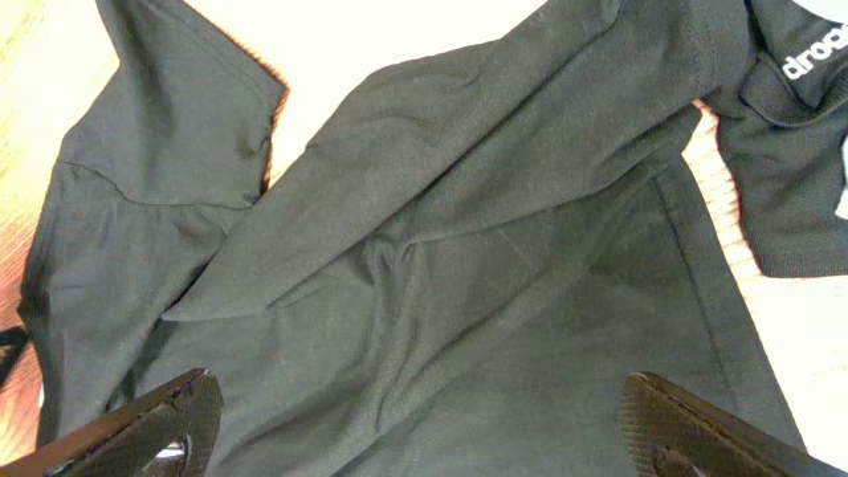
| distance from fingertips to the black fabric seen at (422, 304) | 172 millimeters |
